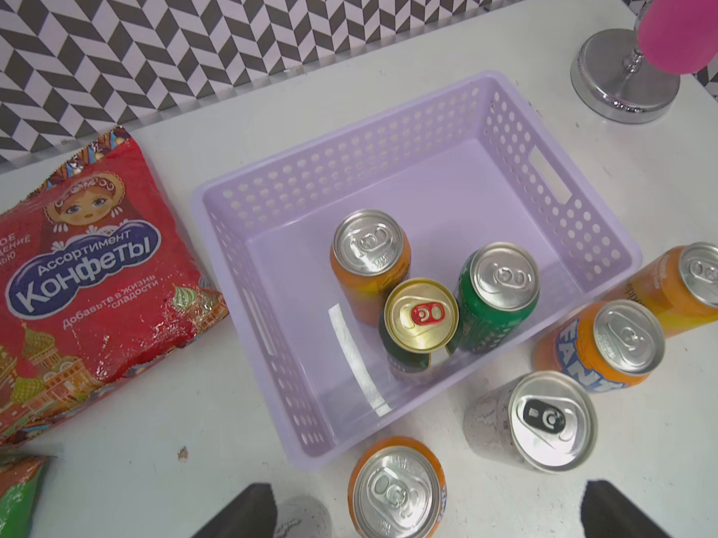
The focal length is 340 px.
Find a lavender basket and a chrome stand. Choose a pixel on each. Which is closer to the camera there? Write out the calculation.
Lavender basket: at (344, 140), depth ≈ 35.3 cm
Chrome stand: at (625, 82), depth ≈ 48.0 cm
Comparison: 35.3 < 48.0
Closer to the camera: lavender basket
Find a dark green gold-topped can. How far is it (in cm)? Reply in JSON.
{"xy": [420, 314], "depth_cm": 25.7}
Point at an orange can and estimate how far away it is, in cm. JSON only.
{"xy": [370, 250], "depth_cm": 26.9}
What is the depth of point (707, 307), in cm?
26.6
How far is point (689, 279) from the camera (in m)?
0.27
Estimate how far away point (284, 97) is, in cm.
46.4
